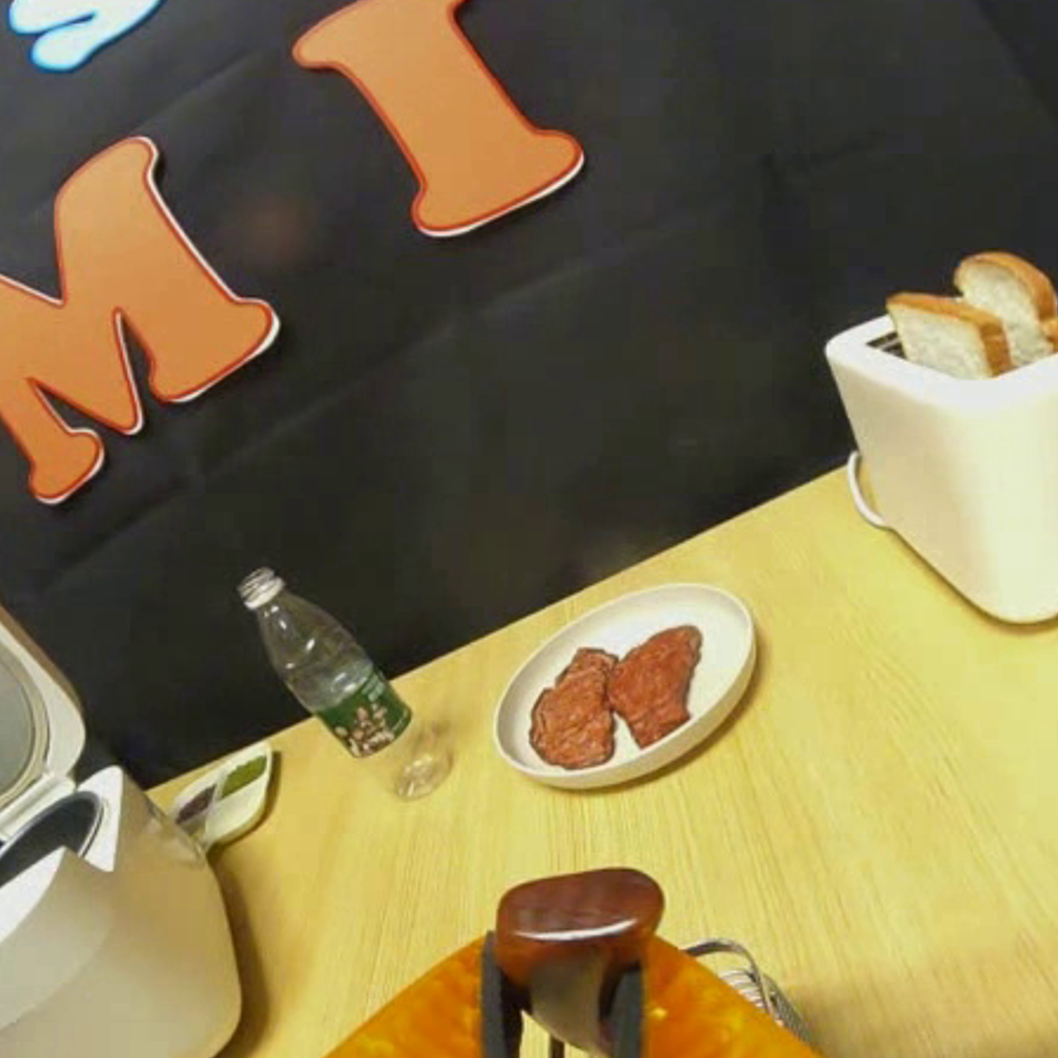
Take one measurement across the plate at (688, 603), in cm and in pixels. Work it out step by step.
Physical size: about 20.2 cm
Edge pixels: (501, 751), (753, 625)
Apparent size = sqrt((753 - 501)^2 + (751 - 625)^2) = 282 px
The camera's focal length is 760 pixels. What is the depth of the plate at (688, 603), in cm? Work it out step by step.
Depth = focal length * physical size / apparent size = 760 * 20.2 / 282 = 54.4 cm
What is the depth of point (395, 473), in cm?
70.1
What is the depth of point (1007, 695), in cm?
34.3
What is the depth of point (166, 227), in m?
0.56
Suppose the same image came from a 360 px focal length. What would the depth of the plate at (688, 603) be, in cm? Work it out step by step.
Depth = focal length * physical size / apparent size = 360 * 20.2 / 282 = 25.8 cm
